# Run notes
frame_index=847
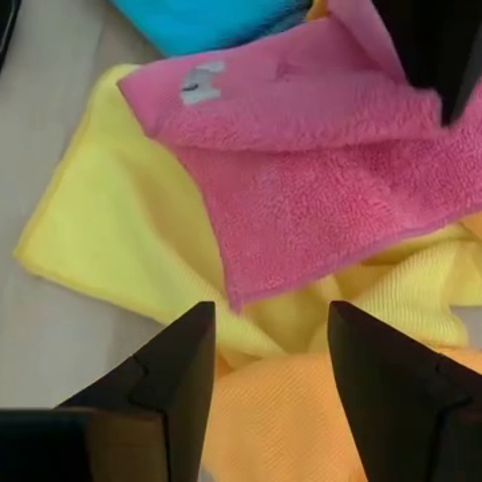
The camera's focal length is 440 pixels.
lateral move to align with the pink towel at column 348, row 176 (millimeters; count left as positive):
-41
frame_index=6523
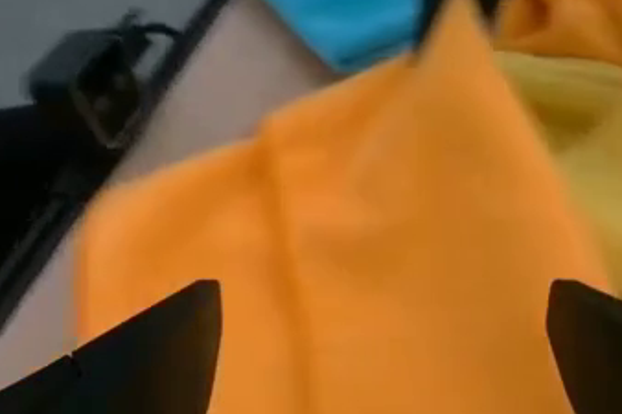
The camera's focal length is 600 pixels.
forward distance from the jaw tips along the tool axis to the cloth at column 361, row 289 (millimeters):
90
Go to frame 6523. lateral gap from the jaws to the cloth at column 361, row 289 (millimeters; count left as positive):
3
